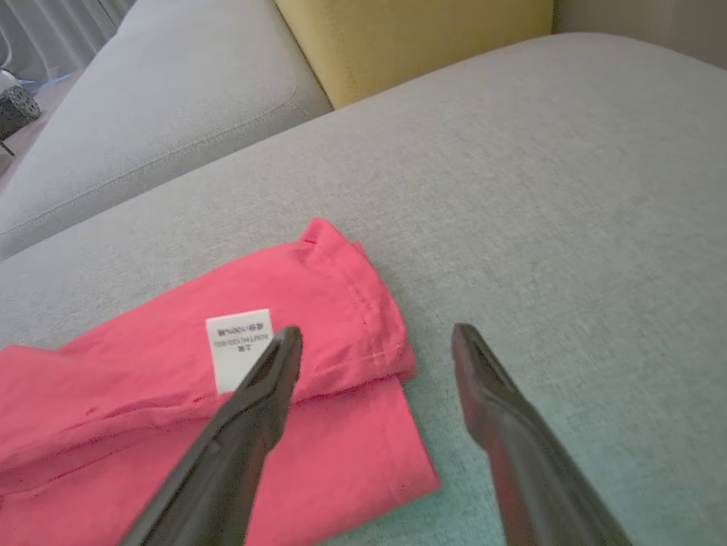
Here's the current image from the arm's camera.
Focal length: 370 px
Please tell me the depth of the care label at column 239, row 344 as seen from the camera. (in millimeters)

Approximately 153 millimetres

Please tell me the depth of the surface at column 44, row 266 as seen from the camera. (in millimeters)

Approximately 347 millimetres

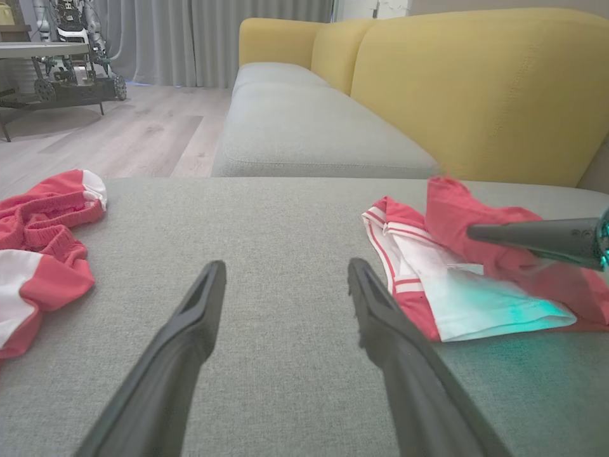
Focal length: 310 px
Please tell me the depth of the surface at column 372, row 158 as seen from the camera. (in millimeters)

Approximately 748 millimetres

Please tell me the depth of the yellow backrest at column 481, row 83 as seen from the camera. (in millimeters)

Approximately 703 millimetres

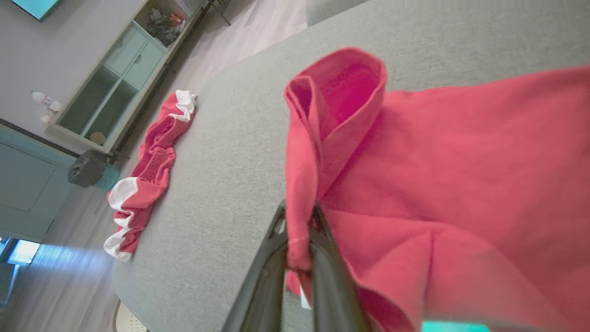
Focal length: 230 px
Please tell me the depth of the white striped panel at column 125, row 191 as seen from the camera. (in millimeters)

Approximately 348 millimetres

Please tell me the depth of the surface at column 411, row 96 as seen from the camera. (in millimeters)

Approximately 161 millimetres

